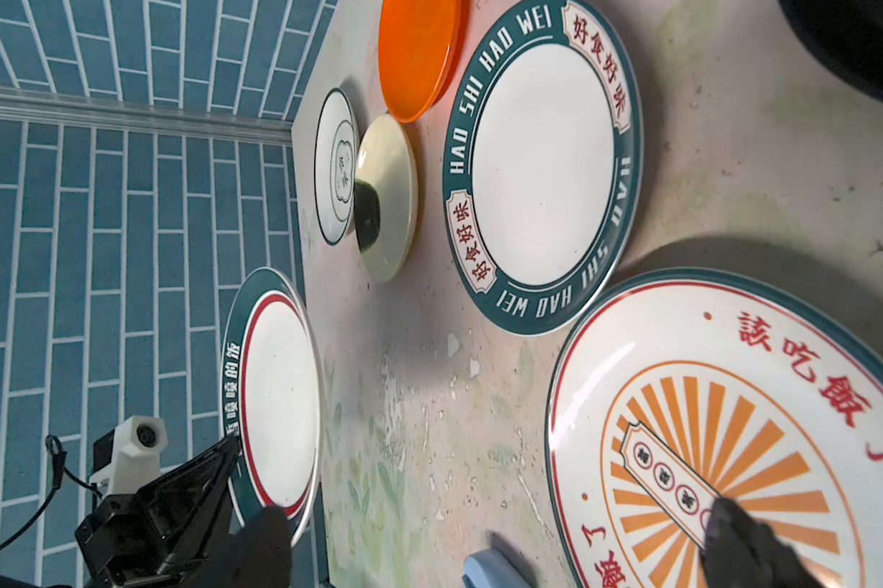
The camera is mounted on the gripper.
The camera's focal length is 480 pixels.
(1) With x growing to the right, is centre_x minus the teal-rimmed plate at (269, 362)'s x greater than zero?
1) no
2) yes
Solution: 2) yes
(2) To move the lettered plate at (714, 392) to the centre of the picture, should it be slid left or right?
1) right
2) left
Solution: 2) left
